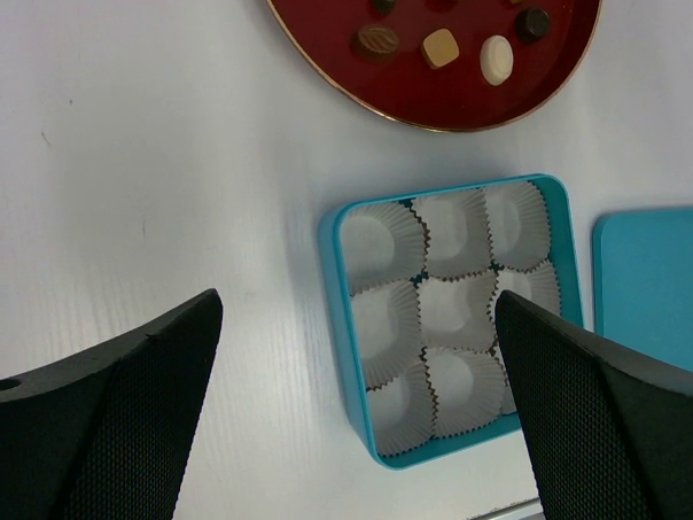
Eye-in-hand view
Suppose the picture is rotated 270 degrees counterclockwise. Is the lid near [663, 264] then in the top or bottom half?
bottom
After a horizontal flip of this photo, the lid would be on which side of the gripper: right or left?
left
